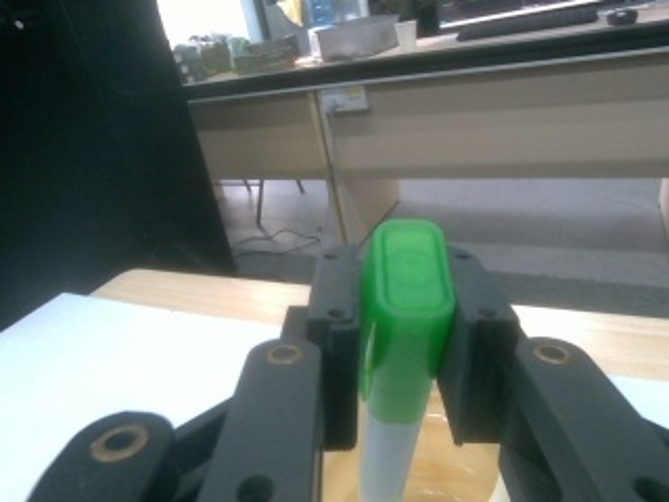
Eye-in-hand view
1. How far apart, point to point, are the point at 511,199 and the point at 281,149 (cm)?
About 105.3 centimeters apart.
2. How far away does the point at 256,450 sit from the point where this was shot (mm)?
It's 52 millimeters away.
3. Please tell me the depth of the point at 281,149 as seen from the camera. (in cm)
Close to 174.8 centimeters.
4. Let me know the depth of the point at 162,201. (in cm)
It's 125.8 centimeters away.
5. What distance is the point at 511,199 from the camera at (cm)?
The depth is 202.9 centimeters.
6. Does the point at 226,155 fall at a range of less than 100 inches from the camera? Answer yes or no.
Yes.
